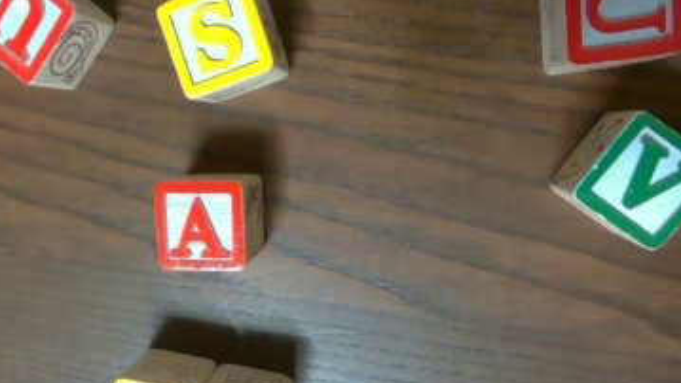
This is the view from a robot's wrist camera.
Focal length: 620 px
To give the red-lettered cube at pixel (209,205) more sideways clearance from the block at pixel (636,179), which way should the red-lettered cube at pixel (209,205) be slid in the image, right or left?
Left

After a horizontal mirror of the image, is the red-lettered cube at pixel (209,205) found to the left or right of the block at pixel (636,179)?
Right

